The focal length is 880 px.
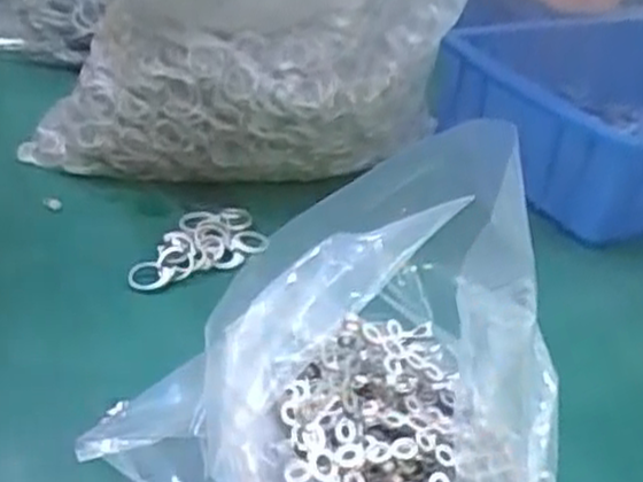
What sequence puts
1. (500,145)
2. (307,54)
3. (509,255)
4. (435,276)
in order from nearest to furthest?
(509,255), (500,145), (435,276), (307,54)

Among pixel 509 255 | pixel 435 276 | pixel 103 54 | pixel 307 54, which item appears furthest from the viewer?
pixel 103 54

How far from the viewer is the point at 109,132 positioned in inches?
22.22

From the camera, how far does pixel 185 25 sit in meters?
0.523

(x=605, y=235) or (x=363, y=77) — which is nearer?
(x=363, y=77)

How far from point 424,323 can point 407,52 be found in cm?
20.8

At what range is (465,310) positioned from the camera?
349 mm

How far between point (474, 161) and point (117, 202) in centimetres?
28.1

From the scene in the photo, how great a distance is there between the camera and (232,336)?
0.361 m

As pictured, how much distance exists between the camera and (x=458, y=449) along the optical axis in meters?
0.354

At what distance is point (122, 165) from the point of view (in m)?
0.577

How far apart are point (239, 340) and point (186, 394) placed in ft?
0.153

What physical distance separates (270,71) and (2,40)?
0.339 metres

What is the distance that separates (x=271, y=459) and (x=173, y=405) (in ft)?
0.214

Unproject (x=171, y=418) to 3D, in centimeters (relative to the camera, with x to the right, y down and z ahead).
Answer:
(-6.7, 7.9, 38.4)

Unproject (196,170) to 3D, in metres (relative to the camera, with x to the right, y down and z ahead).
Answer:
(-0.082, -0.046, 0.579)

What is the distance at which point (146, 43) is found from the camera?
541 millimetres

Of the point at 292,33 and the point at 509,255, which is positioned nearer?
the point at 509,255

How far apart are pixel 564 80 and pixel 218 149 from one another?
38.2 centimetres

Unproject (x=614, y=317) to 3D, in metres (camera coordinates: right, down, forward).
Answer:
(0.173, 0.046, 0.534)

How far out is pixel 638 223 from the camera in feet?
2.022

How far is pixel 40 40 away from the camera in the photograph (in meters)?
0.751
